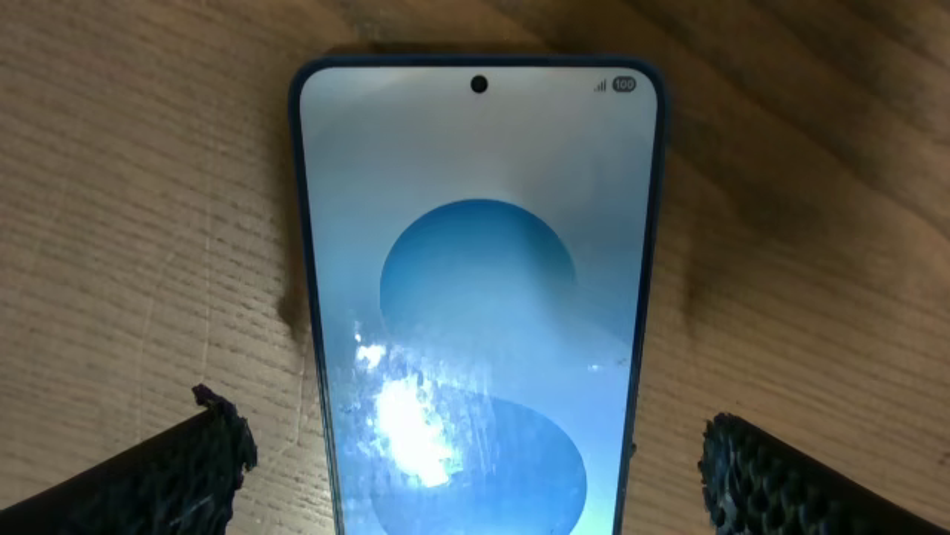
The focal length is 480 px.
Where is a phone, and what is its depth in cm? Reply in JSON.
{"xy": [480, 161], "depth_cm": 9.9}
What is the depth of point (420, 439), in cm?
11.7
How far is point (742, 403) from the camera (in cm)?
12.8
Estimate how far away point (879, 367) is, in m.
0.127
